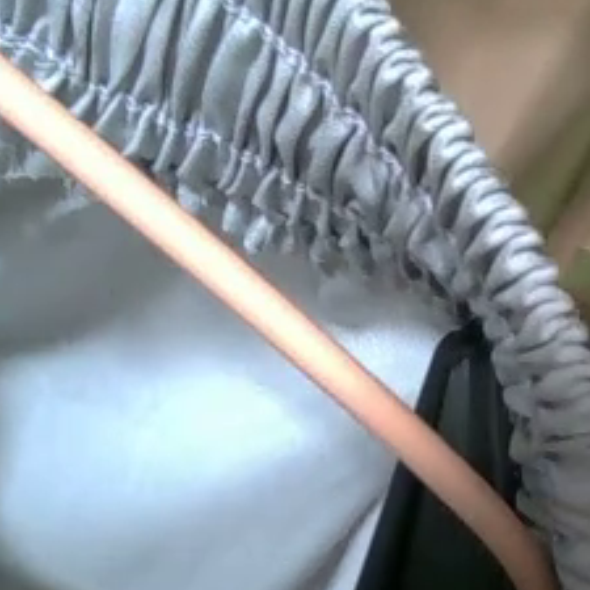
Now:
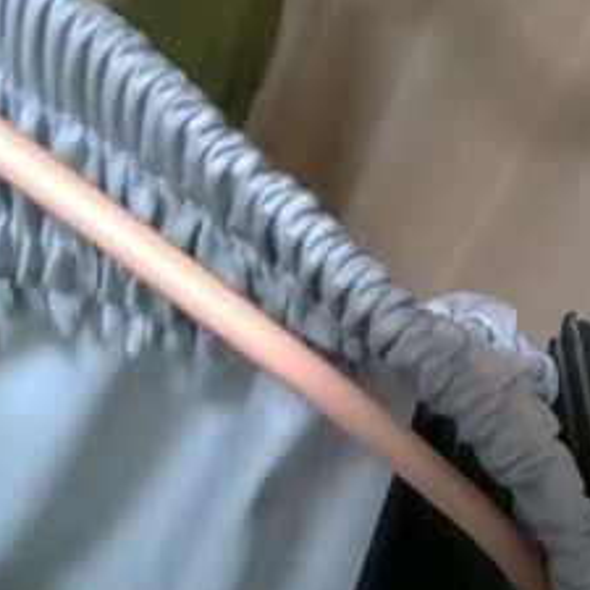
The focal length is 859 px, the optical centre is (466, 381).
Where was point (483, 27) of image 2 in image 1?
out of view
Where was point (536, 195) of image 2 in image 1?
out of view
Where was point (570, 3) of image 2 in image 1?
out of view
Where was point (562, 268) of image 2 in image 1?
out of view
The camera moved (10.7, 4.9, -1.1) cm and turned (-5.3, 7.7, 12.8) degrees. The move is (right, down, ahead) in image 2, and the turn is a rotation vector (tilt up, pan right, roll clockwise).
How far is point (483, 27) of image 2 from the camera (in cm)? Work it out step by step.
Match in image 1: out of view, so can't triangulate
Estimated depth ≈ 61.6 cm
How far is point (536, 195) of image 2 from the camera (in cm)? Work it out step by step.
Match in image 1: out of view, so can't triangulate
Estimated depth ≈ 70.8 cm
